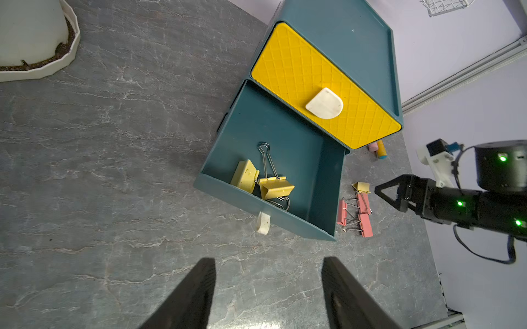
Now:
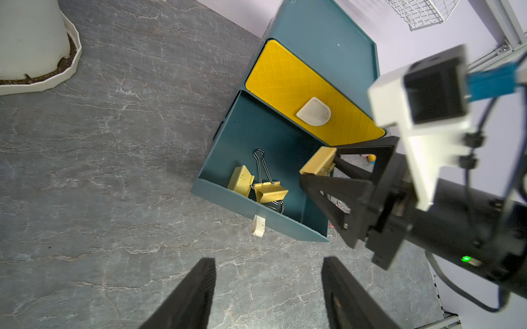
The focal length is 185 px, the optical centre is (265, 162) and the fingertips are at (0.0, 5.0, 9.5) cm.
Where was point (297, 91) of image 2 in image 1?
[307, 81]
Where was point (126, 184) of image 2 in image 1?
[128, 176]
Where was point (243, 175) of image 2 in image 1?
[248, 169]
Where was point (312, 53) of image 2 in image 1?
[325, 39]
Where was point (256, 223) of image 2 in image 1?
[260, 220]
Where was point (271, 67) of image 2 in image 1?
[280, 54]
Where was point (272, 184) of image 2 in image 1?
[277, 180]
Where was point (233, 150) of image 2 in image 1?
[237, 143]
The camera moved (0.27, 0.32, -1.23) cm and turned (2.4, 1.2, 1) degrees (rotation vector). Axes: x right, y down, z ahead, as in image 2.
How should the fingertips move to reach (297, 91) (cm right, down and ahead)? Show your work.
In image 1: (307, 81)
Lens distortion: small
Corrected for the turn = (307, 81) rotated by (-2.4, -1.2, -1) degrees = (301, 90)
Shift in x = 301 − 297 = 4 px, too small to triangulate
Estimated depth ≈ 22.0 cm
Right of the camera ≈ 3.8 cm
Down from the camera ≈ -7.8 cm
From the fingertips = (right, down, depth) − fingertips = (3.8, -7.8, 22.0) − (0.0, 5.0, 9.5) = (3.8, -12.8, 12.5) cm
Between the fingers? no
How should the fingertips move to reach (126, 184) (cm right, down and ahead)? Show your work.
In image 1: (128, 176)
Lens distortion: small
Corrected for the turn = (128, 176) rotated by (-2.4, -1.2, -1) degrees = (122, 187)
Shift in x = 122 − 126 = -4 px, too small to triangulate
Estimated depth ≈ 26.7 cm
Right of the camera ≈ -20.1 cm
Down from the camera ≈ 3.0 cm
From the fingertips = (right, down, depth) − fingertips = (-20.1, 3.0, 26.7) − (0.0, 5.0, 9.5) = (-20.1, -2.0, 17.2) cm
Between the fingers? no
